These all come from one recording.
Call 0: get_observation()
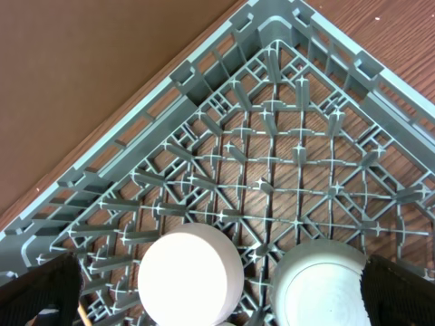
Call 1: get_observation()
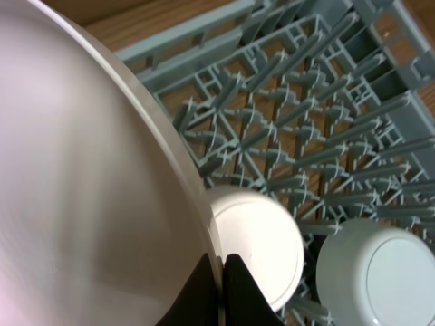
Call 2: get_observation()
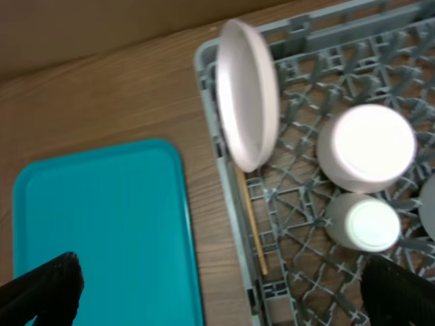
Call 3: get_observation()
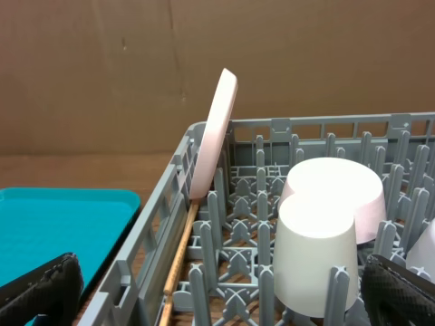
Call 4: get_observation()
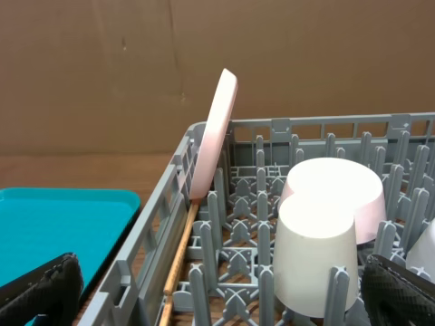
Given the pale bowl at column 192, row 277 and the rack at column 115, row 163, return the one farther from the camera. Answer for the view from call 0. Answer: the rack
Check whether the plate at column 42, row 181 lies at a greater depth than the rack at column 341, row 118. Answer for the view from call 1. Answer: no
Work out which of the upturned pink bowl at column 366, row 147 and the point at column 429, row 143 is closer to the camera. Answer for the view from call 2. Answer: the upturned pink bowl at column 366, row 147
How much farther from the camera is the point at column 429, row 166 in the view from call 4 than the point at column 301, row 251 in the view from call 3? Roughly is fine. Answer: 9 inches
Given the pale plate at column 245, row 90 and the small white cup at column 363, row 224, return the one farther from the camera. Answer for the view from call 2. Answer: the pale plate
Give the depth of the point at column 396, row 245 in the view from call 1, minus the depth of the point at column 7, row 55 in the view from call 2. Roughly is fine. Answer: -10 inches
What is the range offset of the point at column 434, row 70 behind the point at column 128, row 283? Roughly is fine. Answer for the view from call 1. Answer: about 8 inches
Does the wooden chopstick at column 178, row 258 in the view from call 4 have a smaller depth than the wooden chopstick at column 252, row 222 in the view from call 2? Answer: yes
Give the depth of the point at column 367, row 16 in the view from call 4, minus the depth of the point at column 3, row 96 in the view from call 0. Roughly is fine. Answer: 6 inches
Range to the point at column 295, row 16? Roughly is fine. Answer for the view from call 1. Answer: about 15 inches
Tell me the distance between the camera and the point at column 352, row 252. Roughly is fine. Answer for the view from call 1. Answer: about 10 inches
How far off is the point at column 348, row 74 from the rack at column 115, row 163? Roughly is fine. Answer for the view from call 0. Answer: about 12 inches
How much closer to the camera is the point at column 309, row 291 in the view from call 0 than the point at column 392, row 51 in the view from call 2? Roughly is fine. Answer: 7 inches
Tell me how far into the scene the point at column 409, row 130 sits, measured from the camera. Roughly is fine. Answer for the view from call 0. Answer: about 12 inches
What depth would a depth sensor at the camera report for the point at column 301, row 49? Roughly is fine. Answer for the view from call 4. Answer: about 21 inches
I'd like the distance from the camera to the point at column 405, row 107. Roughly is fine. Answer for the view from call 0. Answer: about 12 inches
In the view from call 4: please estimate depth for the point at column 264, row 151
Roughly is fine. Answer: about 20 inches
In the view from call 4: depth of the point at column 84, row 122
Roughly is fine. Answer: about 26 inches
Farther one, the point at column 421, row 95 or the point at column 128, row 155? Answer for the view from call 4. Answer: the point at column 128, row 155
